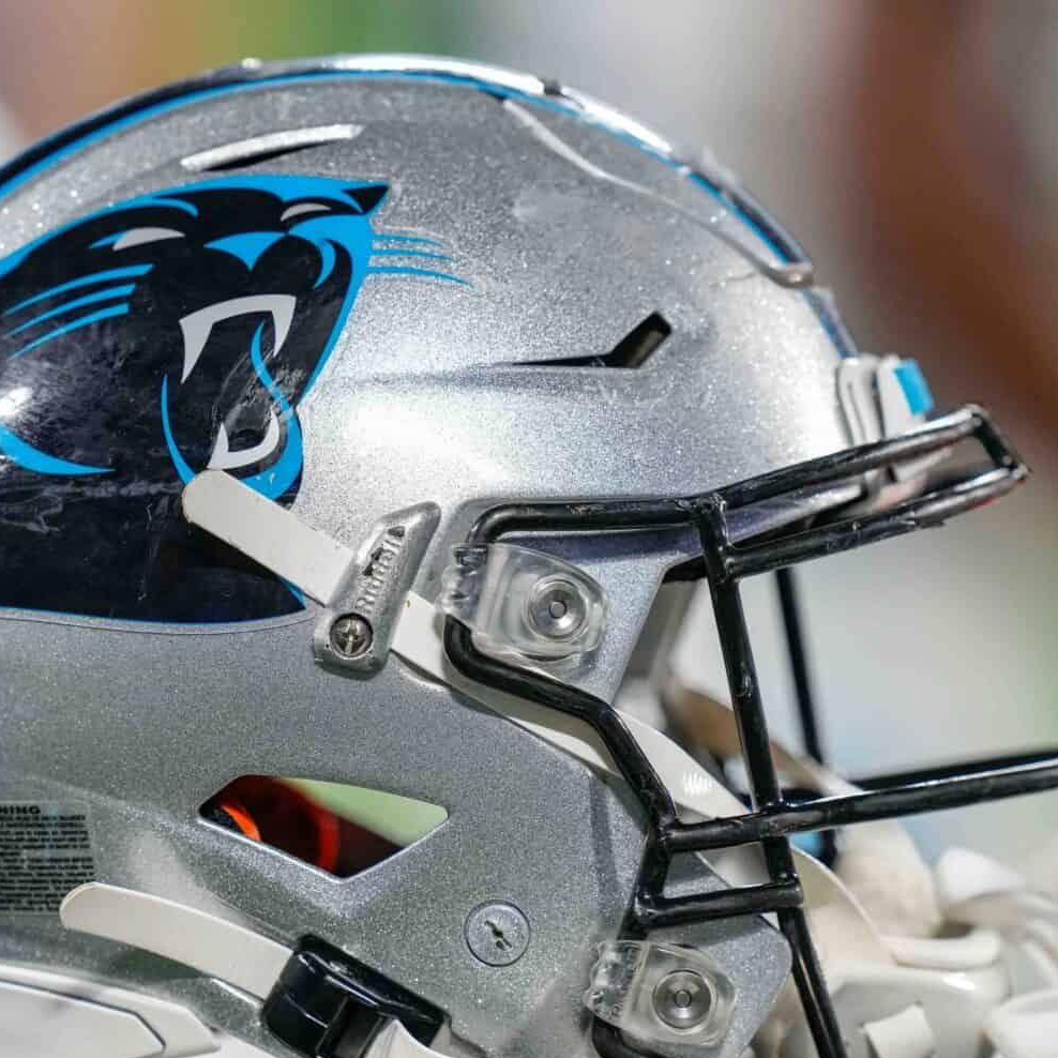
| line length the football helmet at (397, 634) to the chin strap buckle at (342, 1012) | 9.4 cm |
